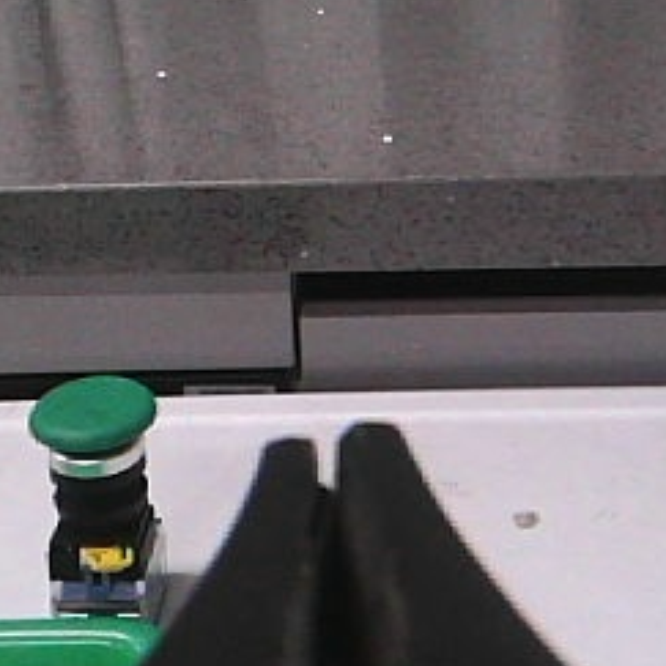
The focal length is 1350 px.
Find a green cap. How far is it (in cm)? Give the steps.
Location: (91, 415)
Edges: (31, 415), (154, 415)
Apparent size = 154 - 31 = 123 px
Real size ≈ 3.8 cm
Distance from the camera = focal length × real size / apparent size = 1350 × 3.8 / 123 = 41.7 cm
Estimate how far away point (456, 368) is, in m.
0.571
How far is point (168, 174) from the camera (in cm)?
54.8
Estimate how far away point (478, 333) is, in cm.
56.4
